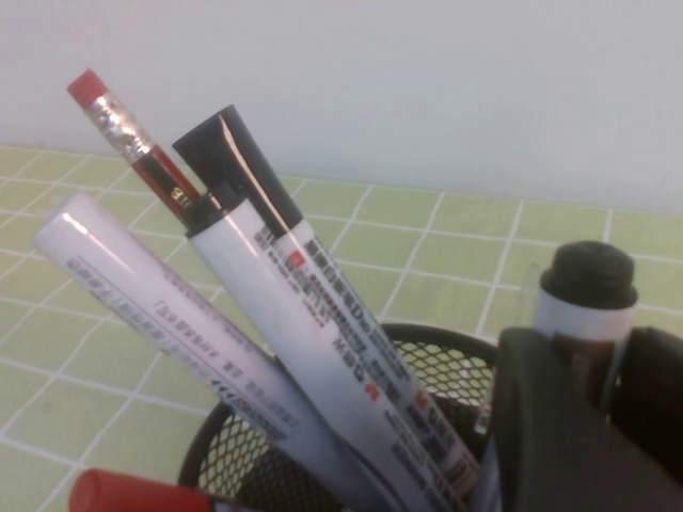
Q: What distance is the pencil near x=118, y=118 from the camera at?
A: Somewhere near 13.2cm.
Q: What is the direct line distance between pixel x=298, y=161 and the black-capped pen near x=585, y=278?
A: That's roughly 36.1cm.
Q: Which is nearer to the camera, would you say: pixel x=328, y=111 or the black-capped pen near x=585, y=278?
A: The black-capped pen near x=585, y=278 is closer to the camera.
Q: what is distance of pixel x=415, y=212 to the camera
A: Looks like 40.7cm.
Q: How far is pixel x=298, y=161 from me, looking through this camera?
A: Somewhere near 45.8cm.
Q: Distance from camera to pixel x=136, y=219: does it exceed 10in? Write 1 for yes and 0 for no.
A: 1
